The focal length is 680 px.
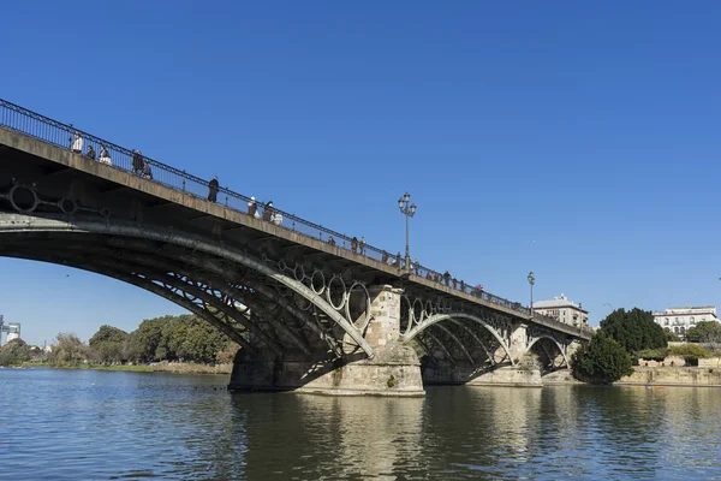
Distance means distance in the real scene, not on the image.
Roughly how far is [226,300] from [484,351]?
4121cm

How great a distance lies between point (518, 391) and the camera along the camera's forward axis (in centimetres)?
6519

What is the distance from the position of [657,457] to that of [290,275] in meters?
22.7

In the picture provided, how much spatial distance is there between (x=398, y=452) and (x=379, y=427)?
253 inches

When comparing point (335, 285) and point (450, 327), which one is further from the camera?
point (450, 327)

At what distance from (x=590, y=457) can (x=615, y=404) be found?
28709mm

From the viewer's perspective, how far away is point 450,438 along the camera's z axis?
2492 centimetres

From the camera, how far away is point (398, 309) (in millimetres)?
48594

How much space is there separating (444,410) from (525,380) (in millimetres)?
40995

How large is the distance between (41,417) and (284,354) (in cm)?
2013

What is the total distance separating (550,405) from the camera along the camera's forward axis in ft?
146

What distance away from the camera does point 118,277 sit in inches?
1403

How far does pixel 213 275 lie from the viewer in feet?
125

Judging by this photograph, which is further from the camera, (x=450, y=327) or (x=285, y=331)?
(x=450, y=327)

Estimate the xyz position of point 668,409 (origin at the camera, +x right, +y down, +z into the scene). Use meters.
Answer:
(19.43, 10.64, 42.88)

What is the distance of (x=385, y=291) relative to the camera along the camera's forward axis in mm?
47594

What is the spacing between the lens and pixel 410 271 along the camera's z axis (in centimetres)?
4897

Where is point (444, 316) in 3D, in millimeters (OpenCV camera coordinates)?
(7044, 6436, 57375)

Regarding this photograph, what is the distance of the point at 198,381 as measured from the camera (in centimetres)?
7719

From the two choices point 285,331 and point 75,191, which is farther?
point 285,331

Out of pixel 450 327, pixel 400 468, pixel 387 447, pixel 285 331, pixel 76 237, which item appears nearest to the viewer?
pixel 400 468

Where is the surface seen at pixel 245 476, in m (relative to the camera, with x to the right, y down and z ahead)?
(-2.79, 5.73, 16.52)

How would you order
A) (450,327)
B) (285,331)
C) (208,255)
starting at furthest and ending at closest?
1. (450,327)
2. (285,331)
3. (208,255)
